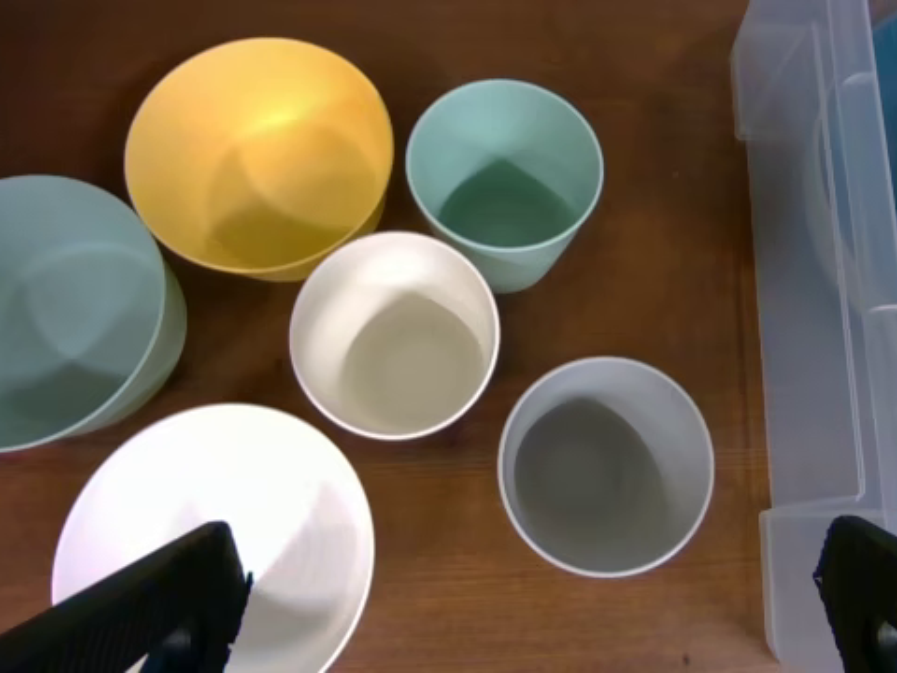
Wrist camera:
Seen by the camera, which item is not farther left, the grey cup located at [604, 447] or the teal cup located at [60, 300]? the grey cup
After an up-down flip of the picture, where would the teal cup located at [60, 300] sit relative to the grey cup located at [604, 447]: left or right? left
